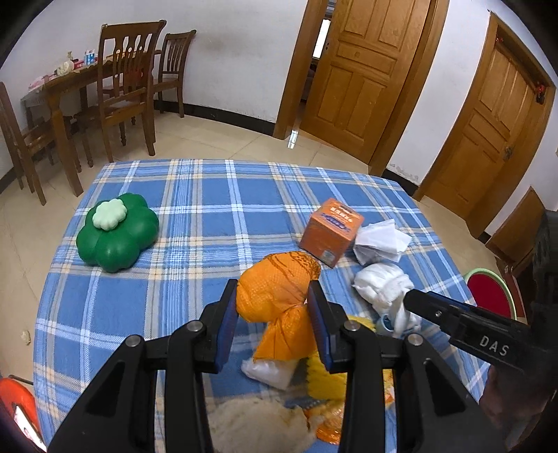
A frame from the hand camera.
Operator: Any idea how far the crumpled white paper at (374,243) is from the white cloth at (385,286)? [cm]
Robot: Around 4.9 cm, point to point.
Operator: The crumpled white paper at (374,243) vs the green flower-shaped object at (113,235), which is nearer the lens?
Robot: The green flower-shaped object, by the look of it.
